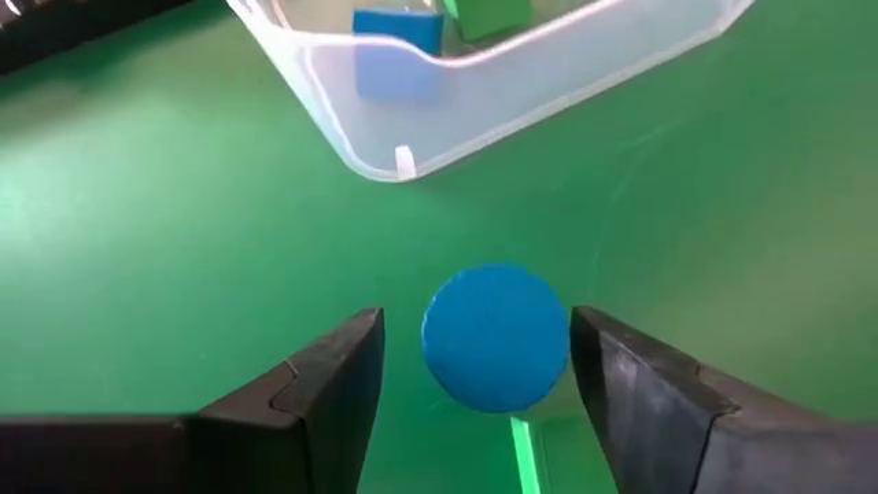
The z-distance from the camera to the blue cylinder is 96 millimetres.
